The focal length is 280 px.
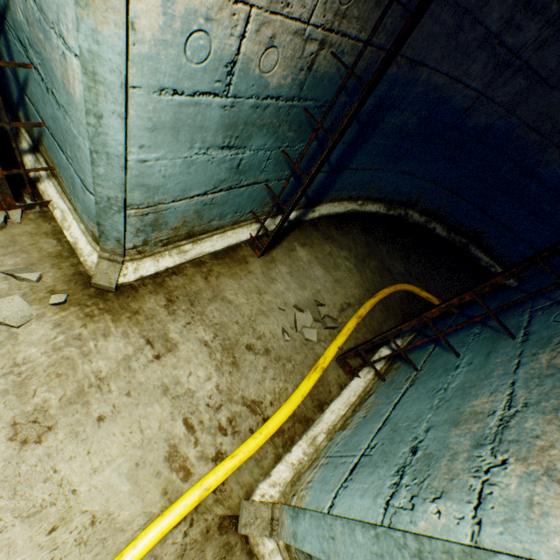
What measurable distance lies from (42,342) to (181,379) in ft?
2.57

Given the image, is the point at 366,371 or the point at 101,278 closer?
the point at 101,278

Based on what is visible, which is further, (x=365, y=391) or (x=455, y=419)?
(x=365, y=391)

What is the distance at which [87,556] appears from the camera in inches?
48.8

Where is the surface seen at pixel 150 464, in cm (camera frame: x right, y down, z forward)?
(-69, 98, 149)

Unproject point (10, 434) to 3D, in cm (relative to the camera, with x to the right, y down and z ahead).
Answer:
(-128, 73, 133)

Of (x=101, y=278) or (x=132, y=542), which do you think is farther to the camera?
(x=101, y=278)

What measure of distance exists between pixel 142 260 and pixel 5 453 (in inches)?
46.2

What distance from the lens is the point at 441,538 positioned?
29.7 inches

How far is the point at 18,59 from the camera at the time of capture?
1.45 m

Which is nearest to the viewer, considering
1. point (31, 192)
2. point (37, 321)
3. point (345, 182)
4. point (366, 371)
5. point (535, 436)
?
point (535, 436)

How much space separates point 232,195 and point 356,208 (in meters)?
2.13

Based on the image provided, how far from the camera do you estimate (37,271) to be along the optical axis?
1.68m

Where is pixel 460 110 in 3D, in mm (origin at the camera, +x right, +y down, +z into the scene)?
(1819, -1704, 2818)

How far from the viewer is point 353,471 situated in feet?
4.24

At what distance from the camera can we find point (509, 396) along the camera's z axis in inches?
40.9

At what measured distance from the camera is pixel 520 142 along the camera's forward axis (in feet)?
10.7

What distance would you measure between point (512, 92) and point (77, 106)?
3.72m

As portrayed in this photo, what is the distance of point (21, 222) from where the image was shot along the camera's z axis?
184 centimetres

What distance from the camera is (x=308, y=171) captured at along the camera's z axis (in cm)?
243

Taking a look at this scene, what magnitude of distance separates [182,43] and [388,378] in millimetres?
2214

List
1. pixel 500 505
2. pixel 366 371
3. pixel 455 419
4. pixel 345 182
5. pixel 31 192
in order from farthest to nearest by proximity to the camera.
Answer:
pixel 345 182 → pixel 366 371 → pixel 31 192 → pixel 455 419 → pixel 500 505

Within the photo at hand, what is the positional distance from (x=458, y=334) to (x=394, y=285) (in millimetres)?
1260
